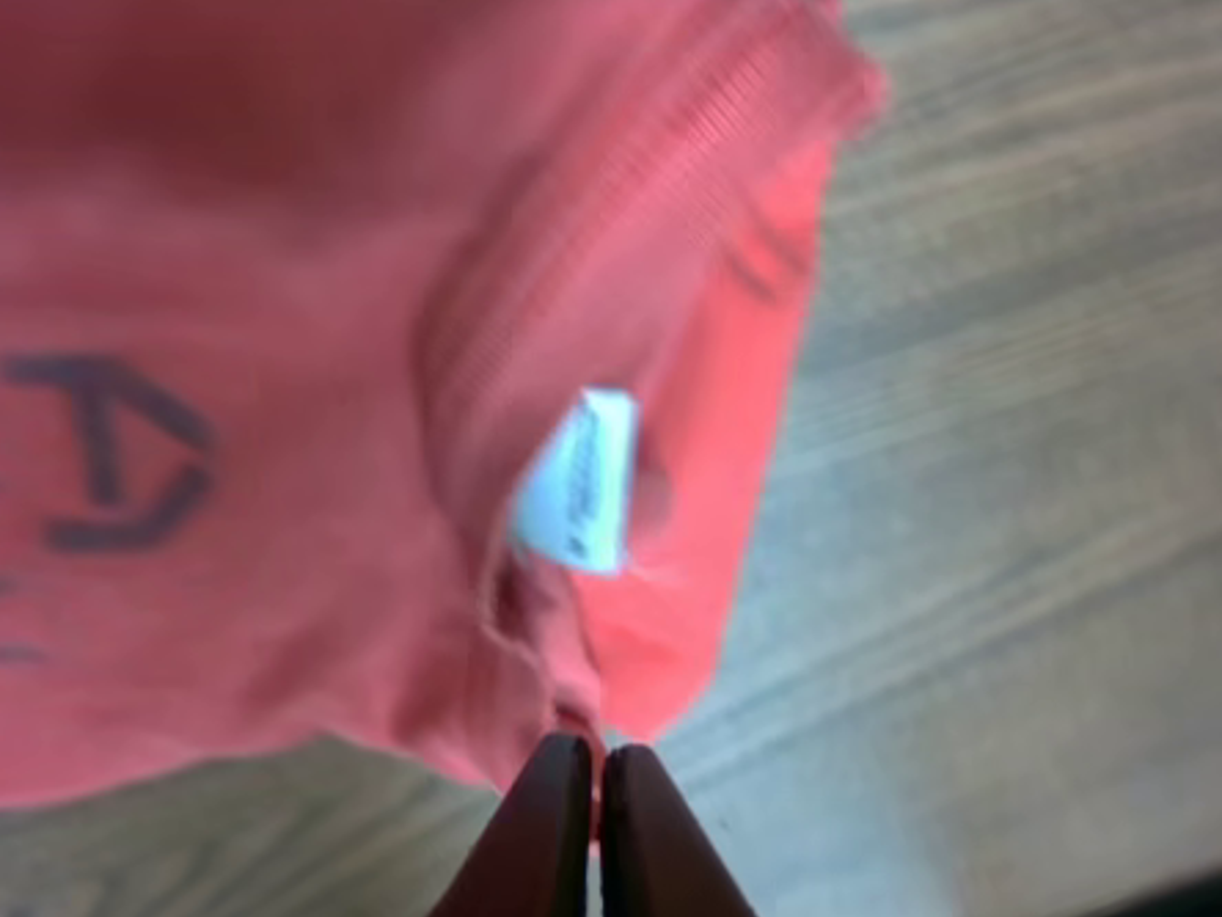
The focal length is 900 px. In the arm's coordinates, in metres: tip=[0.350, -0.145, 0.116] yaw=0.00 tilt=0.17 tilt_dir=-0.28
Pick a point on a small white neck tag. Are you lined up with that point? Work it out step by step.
Small white neck tag: at (573, 505)
Where the gripper would land: (541, 496)
Offset right in the image ≈ 0.006 m
Offset up in the image ≈ -0.001 m
Image right, in the arm's axes = (cos(yaw), sin(yaw)) = (cos(0.00), sin(0.00)) = (1.000, 0.000)
Image up, in the arm's axes = (-sin(yaw), cos(yaw)) = (0.000, 1.000)
Move = offset right × image right + offset up × image up = 0.006 × (1.000, 0.000) + (-0.001) × (0.000, 1.000) = (0.006, -0.001) m
Goal = tip + move = (0.350, -0.145) + (0.006, -0.001) = (0.356, -0.146) m
Distance to move = √(0.006² + (-0.001)²) = 0.006 m
Lined up (within 0.02 m)? 0.006 < 0.02, so yes
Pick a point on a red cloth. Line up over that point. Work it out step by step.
Red cloth: at (205, 240)
Where the gripper would land: (541, 496)
Offset right in the image ≈ -0.046 m
Offset up in the image ≈ 0.041 m
Image right, in the arm's axes = (cos(yaw), sin(yaw)) = (cos(0.00), sin(0.00)) = (1.000, 0.000)
Image up, in the arm's axes = (-sin(yaw), cos(yaw)) = (0.000, 1.000)
Move = offset right × image right + offset up × image up = -0.046 × (1.000, 0.000) + 0.041 × (0.000, 1.000) = (-0.046, 0.041) m
Goal = tip + move = (0.350, -0.145) + (-0.046, 0.041) = (0.304, -0.104) m
Distance to move = √((-0.046)² + 0.041²) = 0.062 m
Already lined up (within 0.02 m)? 0.062 ≥ 0.02, so no
